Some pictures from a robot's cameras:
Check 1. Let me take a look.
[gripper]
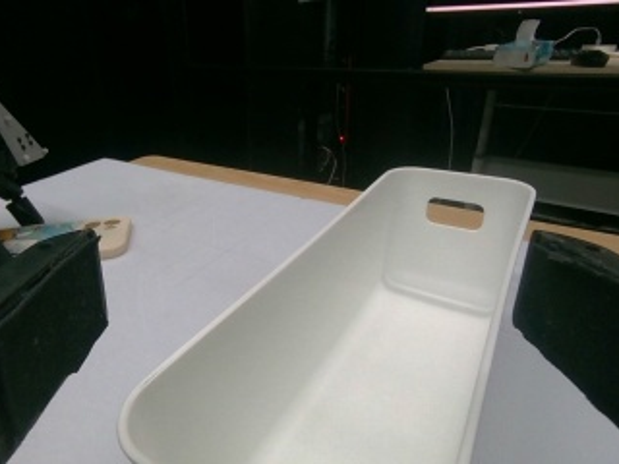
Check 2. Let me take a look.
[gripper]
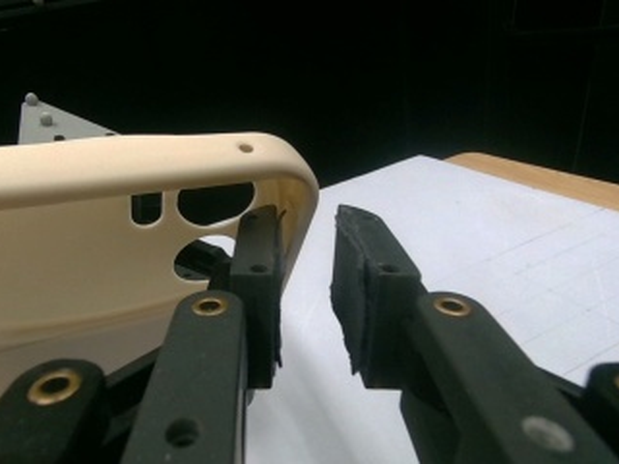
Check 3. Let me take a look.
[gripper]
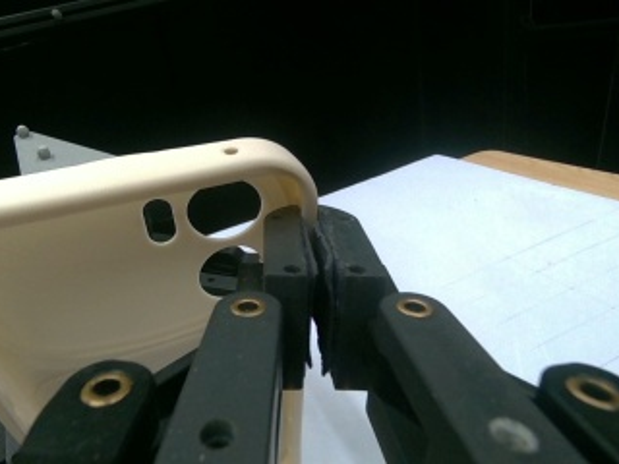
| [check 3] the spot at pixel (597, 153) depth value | 135.6 centimetres |
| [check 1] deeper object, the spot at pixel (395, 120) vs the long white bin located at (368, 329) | the spot at pixel (395, 120) |
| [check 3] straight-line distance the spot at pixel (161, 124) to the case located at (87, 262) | 105.1 centimetres |
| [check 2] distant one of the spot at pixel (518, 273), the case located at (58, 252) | the spot at pixel (518, 273) |
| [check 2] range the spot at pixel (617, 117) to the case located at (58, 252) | 163.5 centimetres |
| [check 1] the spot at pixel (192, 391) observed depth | 15.6 centimetres |
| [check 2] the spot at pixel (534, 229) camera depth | 42.5 centimetres |
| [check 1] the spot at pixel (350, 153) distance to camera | 221.7 centimetres |
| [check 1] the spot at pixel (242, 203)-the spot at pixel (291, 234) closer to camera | the spot at pixel (291, 234) |
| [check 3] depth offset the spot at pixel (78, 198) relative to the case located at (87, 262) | -2.3 centimetres |
